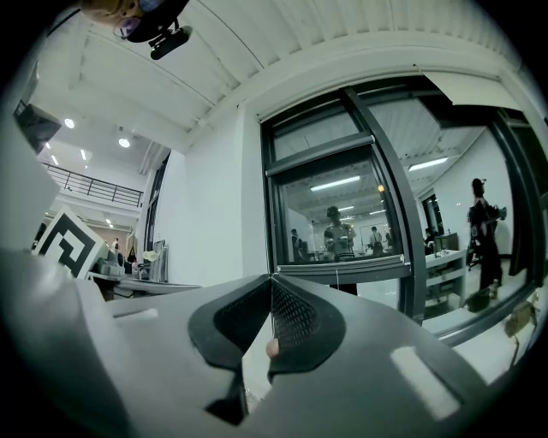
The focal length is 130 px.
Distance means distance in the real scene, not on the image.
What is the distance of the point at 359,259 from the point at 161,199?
104.98 inches

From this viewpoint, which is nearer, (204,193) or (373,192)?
(373,192)

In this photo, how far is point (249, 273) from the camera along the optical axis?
2.148ft

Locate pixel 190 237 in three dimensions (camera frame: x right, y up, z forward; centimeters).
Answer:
(-72.0, -20.0, 97.7)

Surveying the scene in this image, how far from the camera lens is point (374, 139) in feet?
1.917

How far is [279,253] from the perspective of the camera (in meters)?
0.831

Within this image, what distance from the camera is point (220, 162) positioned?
93.8 cm

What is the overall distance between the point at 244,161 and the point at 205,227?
0.546m

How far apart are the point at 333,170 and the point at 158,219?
94.32 inches

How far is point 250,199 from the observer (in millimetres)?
791

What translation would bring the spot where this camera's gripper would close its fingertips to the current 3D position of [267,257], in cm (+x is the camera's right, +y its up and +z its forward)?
(-4.2, -23.4, 70.7)

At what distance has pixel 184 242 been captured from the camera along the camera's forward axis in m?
1.025

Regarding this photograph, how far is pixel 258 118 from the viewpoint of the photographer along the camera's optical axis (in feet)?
3.559

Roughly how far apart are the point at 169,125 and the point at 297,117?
1.560 metres

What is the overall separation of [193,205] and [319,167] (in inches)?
42.77

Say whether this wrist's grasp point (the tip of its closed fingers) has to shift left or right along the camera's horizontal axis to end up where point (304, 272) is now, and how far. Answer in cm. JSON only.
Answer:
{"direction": "right", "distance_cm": 18.0}

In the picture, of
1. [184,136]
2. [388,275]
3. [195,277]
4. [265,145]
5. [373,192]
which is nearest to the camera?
[388,275]

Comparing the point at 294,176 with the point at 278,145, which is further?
the point at 278,145

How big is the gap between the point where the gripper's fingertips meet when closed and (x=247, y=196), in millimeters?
706

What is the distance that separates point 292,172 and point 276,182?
14.3 cm

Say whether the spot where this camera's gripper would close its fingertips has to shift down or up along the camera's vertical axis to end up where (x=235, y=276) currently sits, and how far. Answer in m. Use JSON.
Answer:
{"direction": "down", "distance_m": 0.289}

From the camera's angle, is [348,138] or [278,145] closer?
[348,138]

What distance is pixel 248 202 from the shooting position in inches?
30.43

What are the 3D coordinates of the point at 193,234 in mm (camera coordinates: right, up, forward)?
(-665, -171, 951)

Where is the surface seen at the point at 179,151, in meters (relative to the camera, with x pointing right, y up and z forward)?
(-1.292, 0.841, 1.411)

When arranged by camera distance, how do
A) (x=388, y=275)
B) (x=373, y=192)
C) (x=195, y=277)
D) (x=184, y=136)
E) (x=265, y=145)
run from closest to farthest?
1. (x=388, y=275)
2. (x=373, y=192)
3. (x=195, y=277)
4. (x=265, y=145)
5. (x=184, y=136)

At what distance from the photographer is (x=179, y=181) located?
4.506ft
